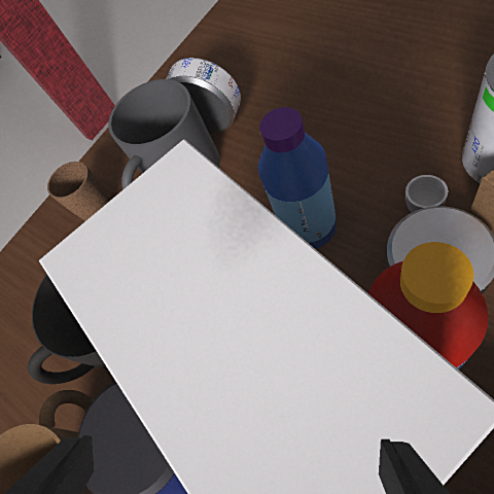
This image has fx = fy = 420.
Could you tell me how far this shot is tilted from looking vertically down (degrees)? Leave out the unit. 31
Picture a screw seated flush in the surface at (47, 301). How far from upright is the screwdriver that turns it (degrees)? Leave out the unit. 88
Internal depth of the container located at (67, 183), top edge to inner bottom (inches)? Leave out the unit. 2
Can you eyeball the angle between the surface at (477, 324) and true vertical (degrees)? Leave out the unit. 28
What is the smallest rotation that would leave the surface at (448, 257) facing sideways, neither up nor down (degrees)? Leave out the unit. 90
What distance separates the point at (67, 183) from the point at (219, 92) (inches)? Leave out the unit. 8
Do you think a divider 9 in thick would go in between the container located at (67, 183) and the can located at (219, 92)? No
